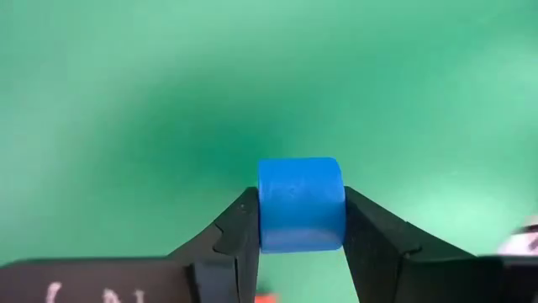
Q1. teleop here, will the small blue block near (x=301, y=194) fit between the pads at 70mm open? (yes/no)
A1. yes

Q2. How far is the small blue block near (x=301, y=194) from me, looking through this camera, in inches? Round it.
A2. 3

